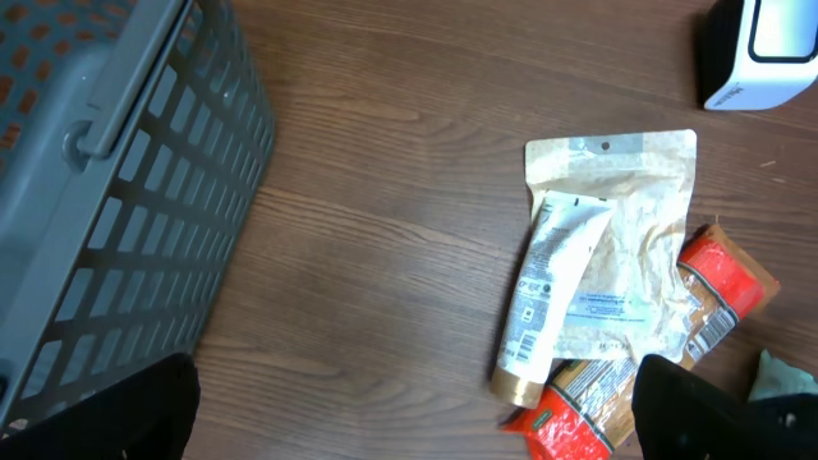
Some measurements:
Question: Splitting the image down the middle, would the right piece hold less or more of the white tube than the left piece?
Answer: More.

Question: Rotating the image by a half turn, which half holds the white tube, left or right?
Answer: Left.

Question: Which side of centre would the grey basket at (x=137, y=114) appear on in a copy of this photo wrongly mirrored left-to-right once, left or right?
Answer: Right.

